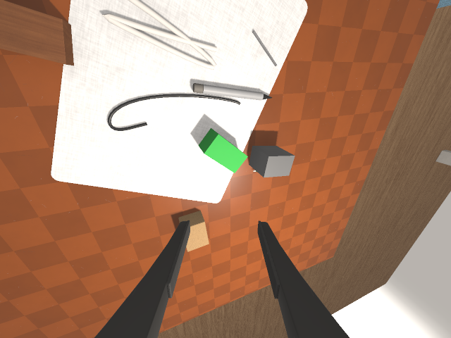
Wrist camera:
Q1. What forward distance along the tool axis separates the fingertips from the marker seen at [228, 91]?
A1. roughly 9.8 inches

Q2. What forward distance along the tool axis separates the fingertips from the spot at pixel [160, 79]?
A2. roughly 8.8 inches

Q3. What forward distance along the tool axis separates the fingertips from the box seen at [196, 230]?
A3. roughly 9.2 inches

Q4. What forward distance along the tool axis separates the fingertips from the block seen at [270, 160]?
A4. roughly 9.6 inches

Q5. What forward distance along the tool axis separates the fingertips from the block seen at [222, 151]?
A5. roughly 8.9 inches

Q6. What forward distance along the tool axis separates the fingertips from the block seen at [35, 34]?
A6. roughly 6.0 inches

